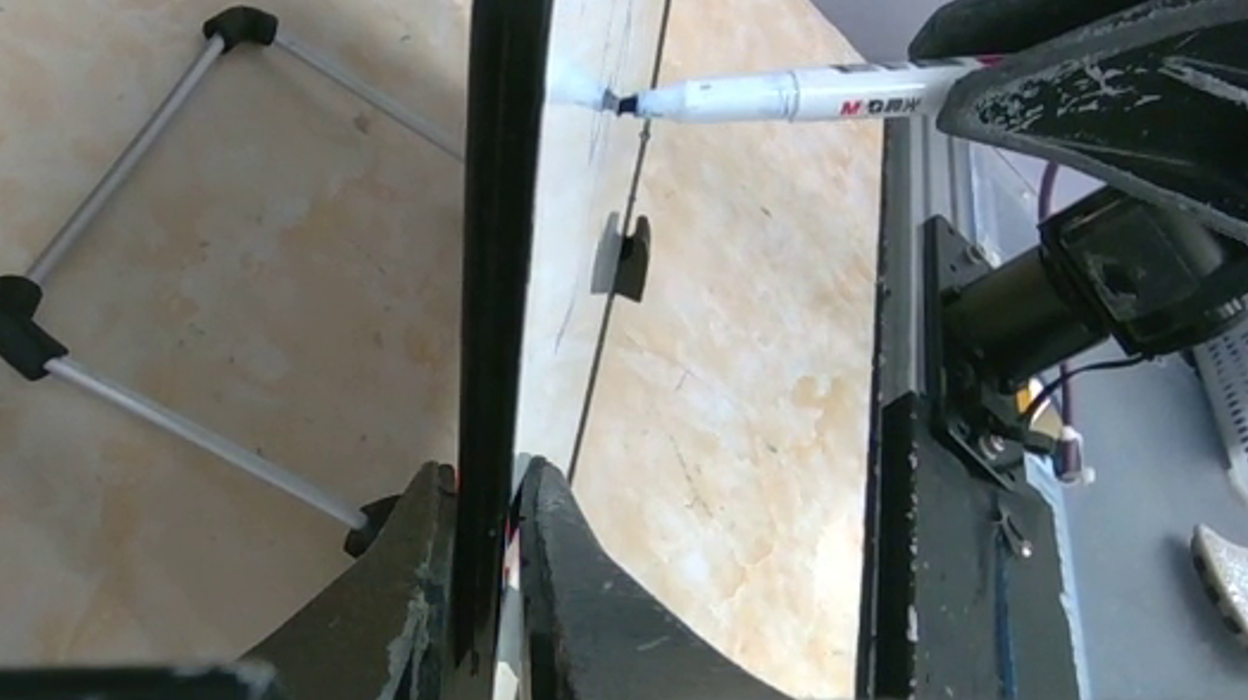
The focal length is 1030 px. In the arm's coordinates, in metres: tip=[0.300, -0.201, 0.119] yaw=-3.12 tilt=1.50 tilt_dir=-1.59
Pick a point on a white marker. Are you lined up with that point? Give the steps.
White marker: pixel (846, 89)
Going straight down, the gripper lands at: (212, 692)
Gap right in the image ≈ 0.049 m
Gap up in the image ≈ 0.076 m
Image right, in the arm's axes = (cos(yaw), sin(yaw)) = (cos(-3.12), sin(-3.12)) = (-1.000, -0.022)
Image up, in the arm's axes = (-sin(yaw), cos(yaw)) = (0.022, -1.000)
Move = gap right * image right + gap up * image up = 0.049 * (-1.000, -0.022) + 0.076 * (0.022, -1.000) = (-0.047, -0.077) m
New position = tip + move = (0.300, -0.201) + (-0.047, -0.077) = (0.253, -0.278) m
Length of the move = sqrt((-0.047)^2 + (-0.077)^2) = 0.090 m
Lined up (within 0.02 m)? 0.090 >= 0.02, so no
